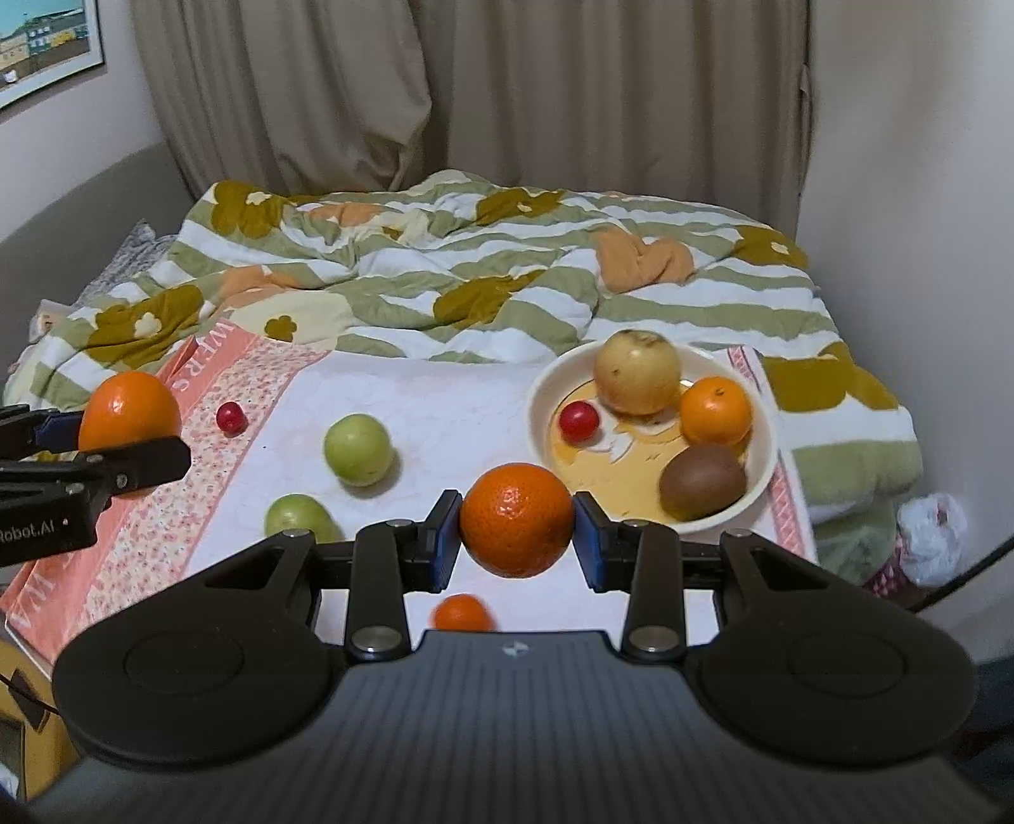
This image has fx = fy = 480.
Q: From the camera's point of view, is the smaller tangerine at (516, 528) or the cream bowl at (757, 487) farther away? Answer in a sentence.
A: The cream bowl is the farther one.
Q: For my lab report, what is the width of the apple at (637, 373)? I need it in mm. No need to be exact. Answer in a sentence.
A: It's about 71 millimeters across.
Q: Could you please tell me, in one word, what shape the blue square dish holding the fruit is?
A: Round
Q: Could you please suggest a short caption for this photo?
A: Robot gripper holding an orange fruit
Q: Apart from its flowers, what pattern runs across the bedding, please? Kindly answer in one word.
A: Stripes
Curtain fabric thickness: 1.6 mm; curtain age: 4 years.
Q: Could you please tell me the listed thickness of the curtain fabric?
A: 1.6 mm
